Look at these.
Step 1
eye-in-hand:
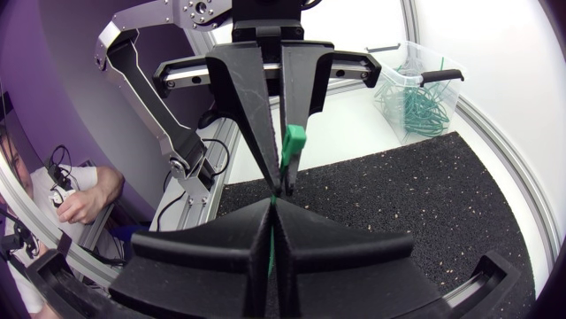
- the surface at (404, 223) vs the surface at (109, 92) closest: The surface at (404, 223).
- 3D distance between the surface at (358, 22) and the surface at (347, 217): 61.2 cm.
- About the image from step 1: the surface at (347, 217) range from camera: 30.6 cm.
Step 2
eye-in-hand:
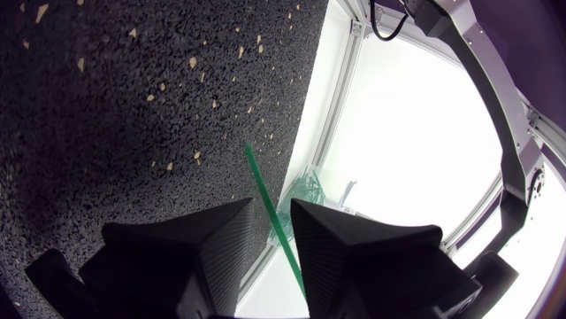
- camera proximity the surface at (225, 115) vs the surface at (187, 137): The surface at (187, 137).
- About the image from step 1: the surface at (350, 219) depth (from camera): 30.1 cm.
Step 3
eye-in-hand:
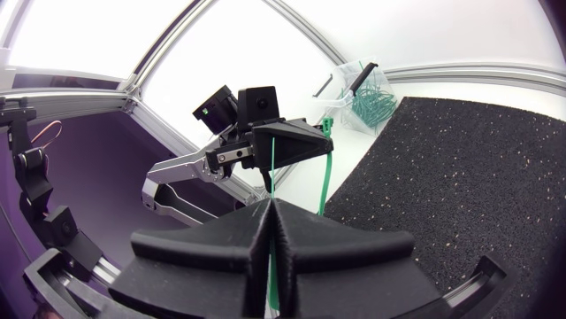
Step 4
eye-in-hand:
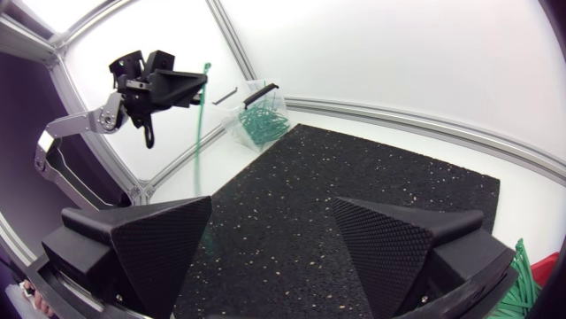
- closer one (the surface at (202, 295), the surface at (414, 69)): The surface at (202, 295).
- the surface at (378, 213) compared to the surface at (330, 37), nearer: The surface at (378, 213).
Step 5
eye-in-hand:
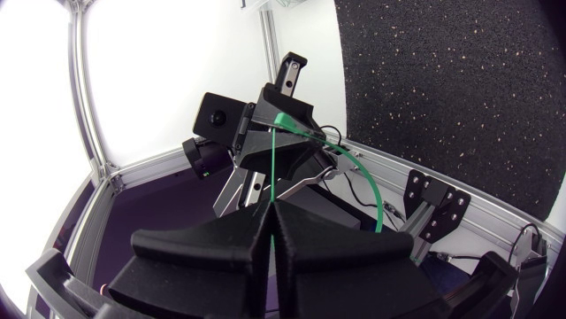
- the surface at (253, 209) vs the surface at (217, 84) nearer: The surface at (253, 209).
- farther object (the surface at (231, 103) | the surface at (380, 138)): The surface at (380, 138).
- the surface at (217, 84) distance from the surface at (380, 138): 58.5 cm.
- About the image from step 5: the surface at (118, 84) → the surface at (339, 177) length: 84.1 cm.
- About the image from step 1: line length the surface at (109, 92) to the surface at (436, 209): 167.9 cm.
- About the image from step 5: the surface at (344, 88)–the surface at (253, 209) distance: 51.5 cm.
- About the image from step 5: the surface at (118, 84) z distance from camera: 51.9 cm.
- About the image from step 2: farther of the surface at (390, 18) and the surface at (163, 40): The surface at (390, 18).
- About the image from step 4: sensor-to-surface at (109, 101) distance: 25.7 cm.
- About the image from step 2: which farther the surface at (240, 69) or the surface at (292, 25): The surface at (292, 25).
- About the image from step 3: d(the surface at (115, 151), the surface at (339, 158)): 217.7 cm.
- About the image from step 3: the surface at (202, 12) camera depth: 68.3 cm.
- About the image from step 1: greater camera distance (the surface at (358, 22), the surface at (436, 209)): The surface at (358, 22).
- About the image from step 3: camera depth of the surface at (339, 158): 64.4 cm.
